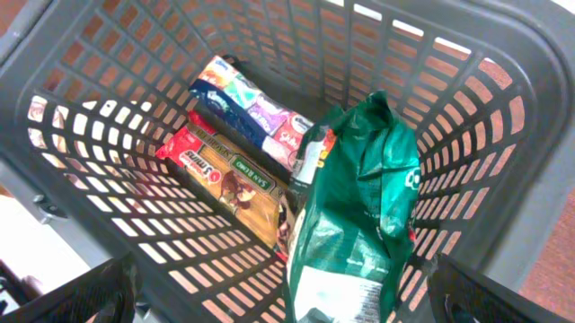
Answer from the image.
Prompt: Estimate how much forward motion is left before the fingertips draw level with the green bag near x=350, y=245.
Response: approximately 82 mm

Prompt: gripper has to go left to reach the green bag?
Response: no

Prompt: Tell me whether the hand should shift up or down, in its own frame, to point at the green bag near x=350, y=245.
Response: down

